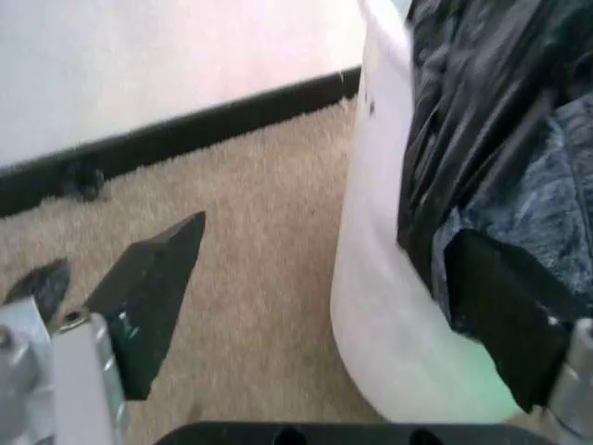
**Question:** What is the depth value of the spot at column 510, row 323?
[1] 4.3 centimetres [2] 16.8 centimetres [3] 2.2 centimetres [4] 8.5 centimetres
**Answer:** 4

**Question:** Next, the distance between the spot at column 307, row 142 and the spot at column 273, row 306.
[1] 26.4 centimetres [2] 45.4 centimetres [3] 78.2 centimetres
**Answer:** 1

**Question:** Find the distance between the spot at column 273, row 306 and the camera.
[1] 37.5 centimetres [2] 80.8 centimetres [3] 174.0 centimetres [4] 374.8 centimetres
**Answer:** 1

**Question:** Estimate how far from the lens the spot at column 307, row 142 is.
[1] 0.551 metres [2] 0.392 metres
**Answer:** 1

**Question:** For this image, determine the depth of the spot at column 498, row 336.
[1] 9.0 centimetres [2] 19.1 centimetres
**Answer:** 1

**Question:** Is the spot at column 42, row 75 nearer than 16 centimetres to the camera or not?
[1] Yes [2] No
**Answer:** 2

